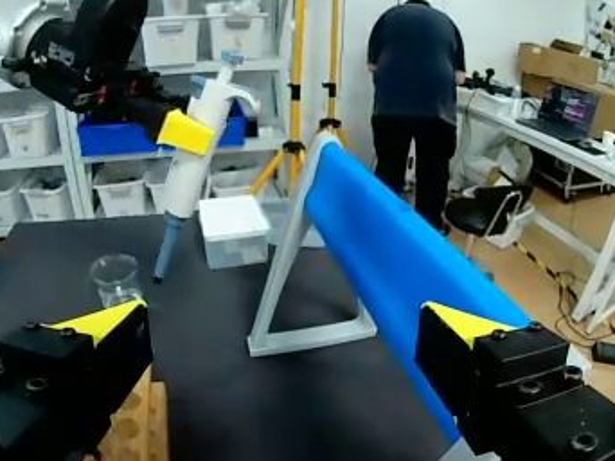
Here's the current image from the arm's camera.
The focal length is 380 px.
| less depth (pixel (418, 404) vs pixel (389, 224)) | pixel (389, 224) |
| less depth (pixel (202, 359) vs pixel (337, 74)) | pixel (202, 359) |
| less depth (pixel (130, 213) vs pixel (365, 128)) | pixel (130, 213) |
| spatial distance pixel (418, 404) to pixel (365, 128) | 2.403 m |
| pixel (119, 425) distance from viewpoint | 0.260 m |
